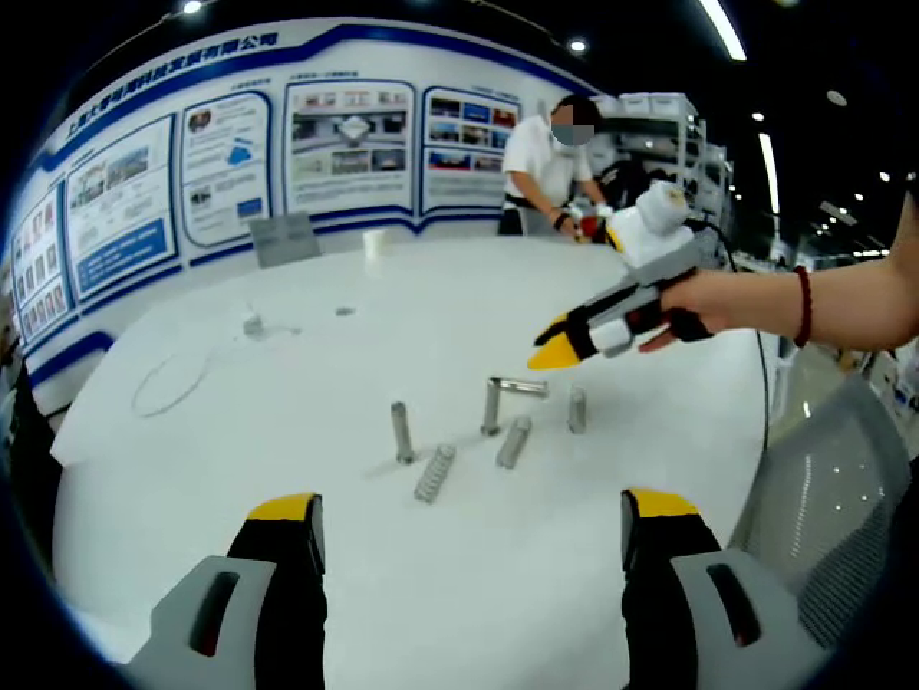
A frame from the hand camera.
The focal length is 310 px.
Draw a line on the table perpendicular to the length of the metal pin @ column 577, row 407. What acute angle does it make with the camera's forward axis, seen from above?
~74 deg
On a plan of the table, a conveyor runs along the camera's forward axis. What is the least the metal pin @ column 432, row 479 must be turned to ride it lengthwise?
~19 deg
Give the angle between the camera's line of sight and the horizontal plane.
~29 deg
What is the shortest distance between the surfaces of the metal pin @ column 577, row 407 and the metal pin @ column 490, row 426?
~1 in
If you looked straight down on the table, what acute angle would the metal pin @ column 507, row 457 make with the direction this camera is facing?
~27 deg
